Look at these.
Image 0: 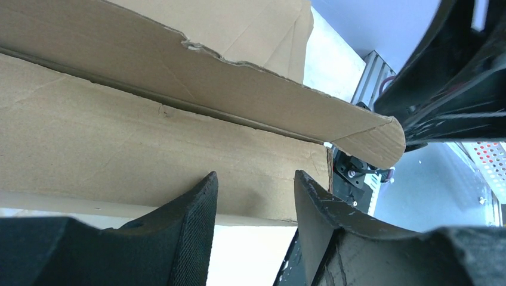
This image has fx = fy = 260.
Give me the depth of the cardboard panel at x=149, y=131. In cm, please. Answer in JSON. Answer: {"answer_cm": 13.9}
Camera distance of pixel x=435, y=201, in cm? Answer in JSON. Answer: {"answer_cm": 59.1}
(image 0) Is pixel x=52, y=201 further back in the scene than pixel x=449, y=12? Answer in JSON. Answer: {"answer": false}
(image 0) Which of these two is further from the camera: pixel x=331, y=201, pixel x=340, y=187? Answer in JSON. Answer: {"answer": "pixel x=340, y=187"}
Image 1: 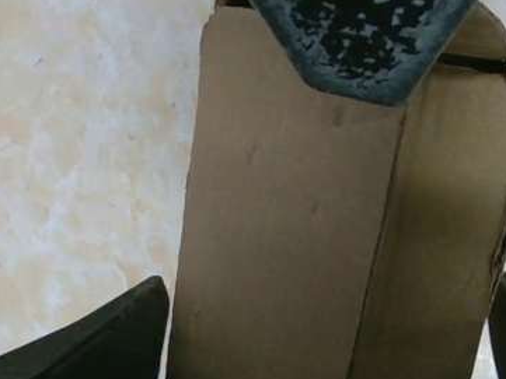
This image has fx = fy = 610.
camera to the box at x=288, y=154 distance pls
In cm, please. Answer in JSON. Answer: {"answer_cm": 10.2}
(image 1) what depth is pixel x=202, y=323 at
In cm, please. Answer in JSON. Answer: {"answer_cm": 11.9}
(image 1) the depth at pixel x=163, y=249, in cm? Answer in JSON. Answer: {"answer_cm": 34.8}
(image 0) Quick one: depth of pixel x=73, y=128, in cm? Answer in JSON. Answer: {"answer_cm": 12.2}
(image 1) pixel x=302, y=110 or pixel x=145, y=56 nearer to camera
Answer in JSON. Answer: {"answer": "pixel x=302, y=110"}
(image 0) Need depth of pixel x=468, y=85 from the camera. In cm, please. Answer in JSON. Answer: {"answer_cm": 16.0}
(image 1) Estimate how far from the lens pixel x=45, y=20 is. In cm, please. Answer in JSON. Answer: {"answer_cm": 34.9}
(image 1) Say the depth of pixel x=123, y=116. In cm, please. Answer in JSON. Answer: {"answer_cm": 34.2}
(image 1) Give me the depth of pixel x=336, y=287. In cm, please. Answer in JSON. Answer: {"answer_cm": 9.9}
